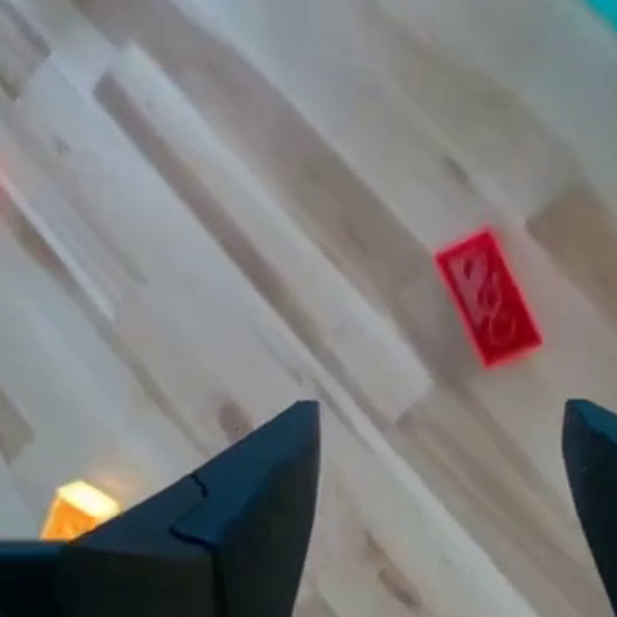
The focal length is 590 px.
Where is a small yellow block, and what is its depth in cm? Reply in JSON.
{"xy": [85, 508], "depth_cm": 34.8}
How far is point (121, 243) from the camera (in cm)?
36.2
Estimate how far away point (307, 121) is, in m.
0.331
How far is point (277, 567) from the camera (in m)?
0.079
